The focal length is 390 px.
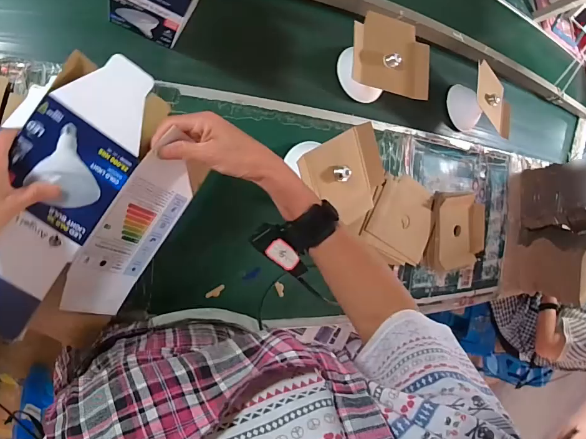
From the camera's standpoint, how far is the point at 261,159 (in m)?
0.40

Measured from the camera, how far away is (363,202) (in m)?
0.66

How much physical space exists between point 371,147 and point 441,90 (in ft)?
1.22

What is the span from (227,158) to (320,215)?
0.379ft

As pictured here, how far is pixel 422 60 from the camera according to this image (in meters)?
0.67

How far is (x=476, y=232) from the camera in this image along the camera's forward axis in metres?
0.84

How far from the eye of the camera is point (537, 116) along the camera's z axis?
1.06 metres

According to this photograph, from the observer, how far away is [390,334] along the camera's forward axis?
35.3 cm

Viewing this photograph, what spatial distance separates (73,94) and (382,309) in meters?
0.39

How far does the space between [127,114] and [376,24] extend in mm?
501

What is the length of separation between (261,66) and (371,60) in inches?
8.00

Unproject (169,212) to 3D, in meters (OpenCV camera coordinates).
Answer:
(-0.151, -0.008, 0.456)

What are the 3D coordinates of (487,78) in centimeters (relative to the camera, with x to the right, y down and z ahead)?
(47.9, -29.5, 78.4)

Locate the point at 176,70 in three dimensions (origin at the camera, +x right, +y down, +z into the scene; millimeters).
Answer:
(-193, -252, 593)

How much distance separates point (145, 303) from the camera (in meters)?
0.61

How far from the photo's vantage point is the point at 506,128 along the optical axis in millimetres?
829

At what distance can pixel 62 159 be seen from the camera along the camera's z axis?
326 millimetres
